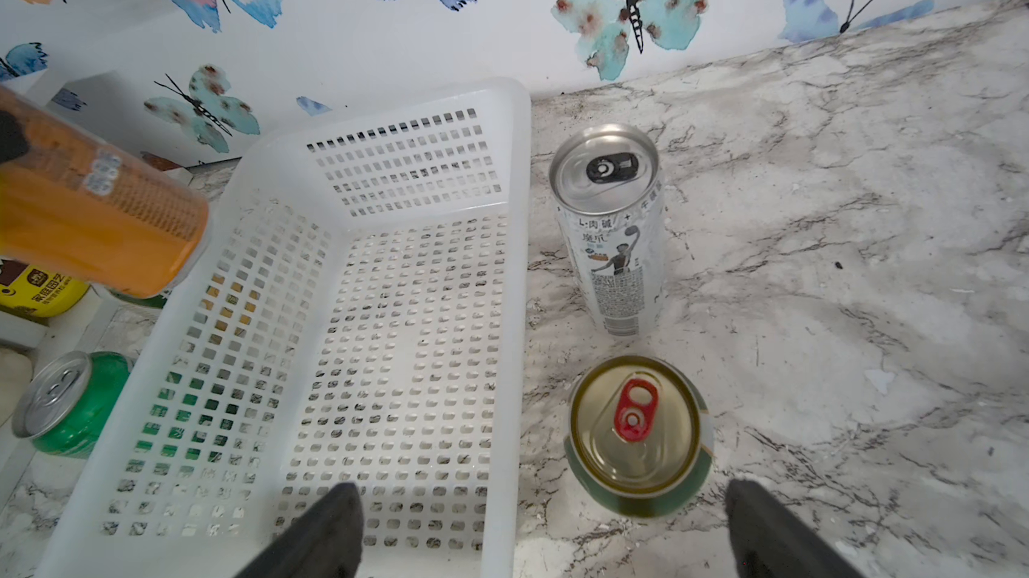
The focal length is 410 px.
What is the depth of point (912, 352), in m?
0.255
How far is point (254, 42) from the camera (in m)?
0.452
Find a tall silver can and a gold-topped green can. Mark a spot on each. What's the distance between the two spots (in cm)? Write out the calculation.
Tall silver can: at (611, 231), depth ≈ 19.2 cm
Gold-topped green can: at (638, 435), depth ≈ 16.5 cm
Offset in the image plane ≈ 8.0 cm
Depth offset = 19.2 - 16.5 = 2.7 cm
Distance = sqrt(offset in the image plane^2 + depth offset^2) = sqrt(8.0^2 + 2.7^2) = 8.4 cm
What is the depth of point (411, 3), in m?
0.408
